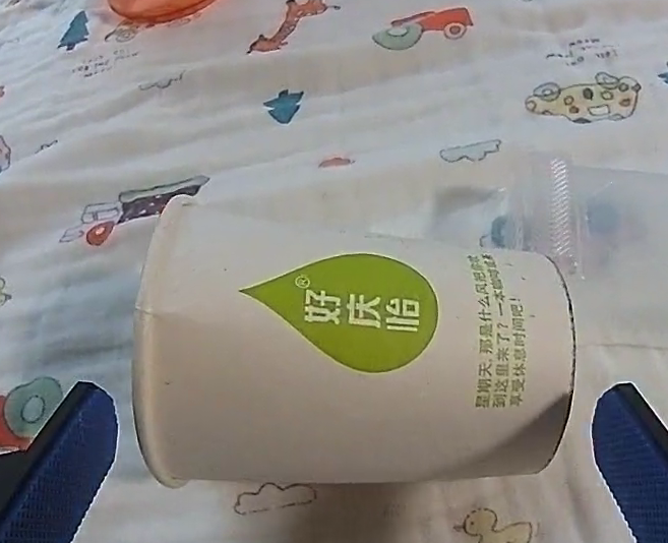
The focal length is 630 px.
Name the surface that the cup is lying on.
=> A white cloth with cartoon prints
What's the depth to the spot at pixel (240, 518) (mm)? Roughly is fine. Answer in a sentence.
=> The distance from the camera to the spot at pixel (240, 518) comes out to 156 mm.
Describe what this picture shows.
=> A white paper cup with a green drop-shaped logo lies on its side on a cloth printed with cartoon pictures, between two blue gripper fingers, with a clear plastic bag behind it.
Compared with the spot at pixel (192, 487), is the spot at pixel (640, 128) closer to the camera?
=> No.
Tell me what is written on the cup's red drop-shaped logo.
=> The drop-shaped logo is green, not red, and it reads 好庆怡.
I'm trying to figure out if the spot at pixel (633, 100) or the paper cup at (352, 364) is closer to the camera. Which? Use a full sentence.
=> Between the spot at pixel (633, 100) and the paper cup at (352, 364), the one that comes first in depth is the paper cup at (352, 364).
